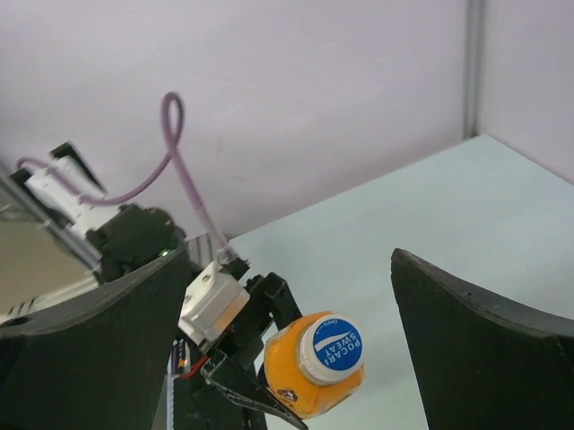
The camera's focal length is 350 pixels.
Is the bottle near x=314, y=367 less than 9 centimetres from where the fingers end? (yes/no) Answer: yes
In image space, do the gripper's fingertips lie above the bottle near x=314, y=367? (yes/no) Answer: yes
